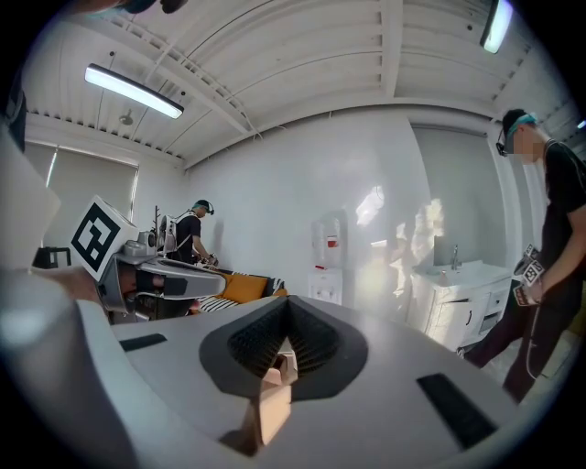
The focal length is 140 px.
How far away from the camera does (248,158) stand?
1860 mm

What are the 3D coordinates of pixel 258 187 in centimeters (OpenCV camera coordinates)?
(-43.5, -57.0, 177.1)

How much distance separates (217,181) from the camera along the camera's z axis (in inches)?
81.98

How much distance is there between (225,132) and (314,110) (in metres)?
1.373

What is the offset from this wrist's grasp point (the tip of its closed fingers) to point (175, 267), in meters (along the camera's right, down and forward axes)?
(-0.134, -0.007, 0.029)

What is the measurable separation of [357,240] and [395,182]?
0.733m

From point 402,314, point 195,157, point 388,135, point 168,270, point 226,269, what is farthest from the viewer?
point 195,157

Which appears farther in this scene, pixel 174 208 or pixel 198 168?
pixel 198 168

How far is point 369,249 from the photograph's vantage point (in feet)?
4.208

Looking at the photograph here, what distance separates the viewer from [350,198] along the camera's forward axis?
1.369 meters

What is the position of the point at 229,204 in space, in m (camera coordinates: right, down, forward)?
(-0.928, -0.379, 1.951)

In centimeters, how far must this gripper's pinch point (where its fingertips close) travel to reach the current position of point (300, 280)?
152.4

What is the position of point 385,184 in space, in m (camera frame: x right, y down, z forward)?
(0.984, -0.473, 1.234)

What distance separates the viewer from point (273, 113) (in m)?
1.541

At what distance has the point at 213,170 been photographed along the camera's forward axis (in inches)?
84.12

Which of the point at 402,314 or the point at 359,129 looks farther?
the point at 359,129

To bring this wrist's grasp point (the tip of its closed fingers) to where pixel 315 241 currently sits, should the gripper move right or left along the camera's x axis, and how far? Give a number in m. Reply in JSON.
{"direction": "right", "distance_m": 0.230}

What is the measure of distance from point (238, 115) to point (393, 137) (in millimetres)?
1963

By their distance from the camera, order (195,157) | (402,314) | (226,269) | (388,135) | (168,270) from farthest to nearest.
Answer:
(195,157), (226,269), (388,135), (402,314), (168,270)

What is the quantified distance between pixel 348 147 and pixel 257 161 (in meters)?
1.201

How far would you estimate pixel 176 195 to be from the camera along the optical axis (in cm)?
216.7

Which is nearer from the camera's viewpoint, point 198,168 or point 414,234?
point 414,234

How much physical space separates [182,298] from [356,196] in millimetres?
1527

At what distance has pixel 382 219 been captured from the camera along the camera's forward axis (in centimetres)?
124.6

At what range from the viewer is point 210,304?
1349 mm

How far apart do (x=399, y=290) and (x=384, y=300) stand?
0.192m

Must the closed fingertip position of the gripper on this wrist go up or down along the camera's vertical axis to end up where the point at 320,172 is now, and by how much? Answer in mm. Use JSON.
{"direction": "up", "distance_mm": 708}
